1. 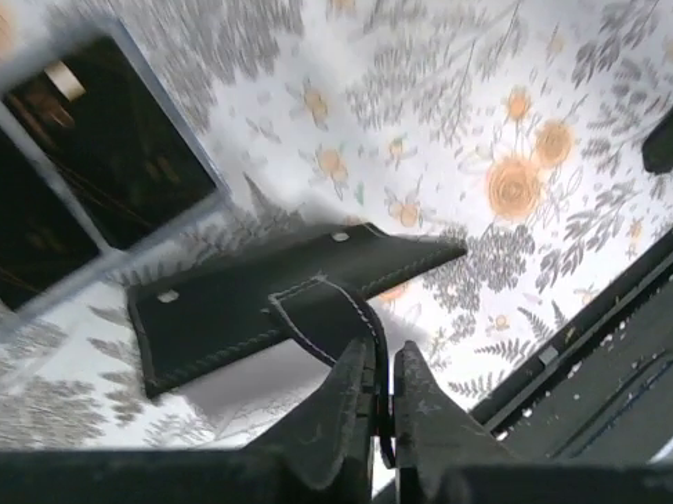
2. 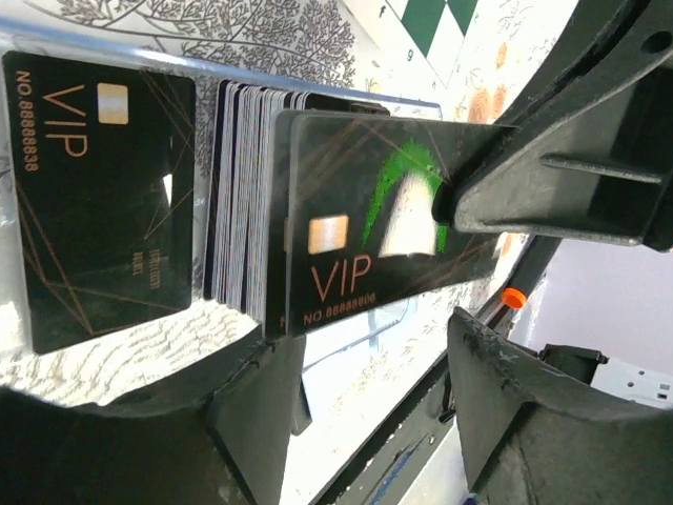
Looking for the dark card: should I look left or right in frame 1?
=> Left.
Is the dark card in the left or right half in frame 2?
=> Left.
